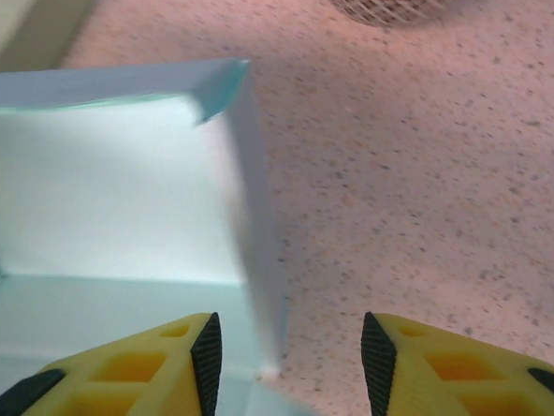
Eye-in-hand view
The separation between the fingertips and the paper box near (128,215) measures 0.101 m.
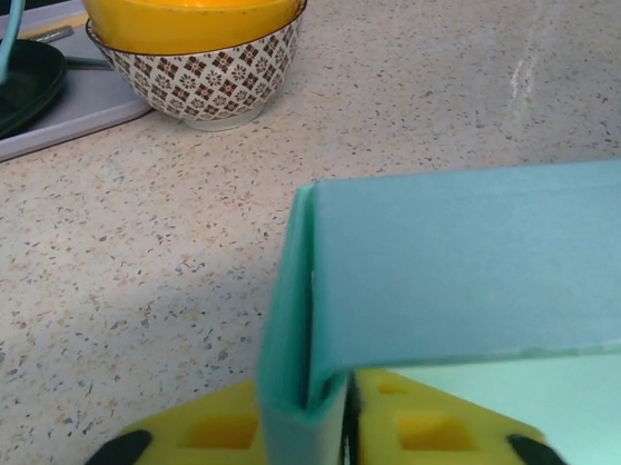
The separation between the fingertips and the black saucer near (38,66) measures 0.307 m.
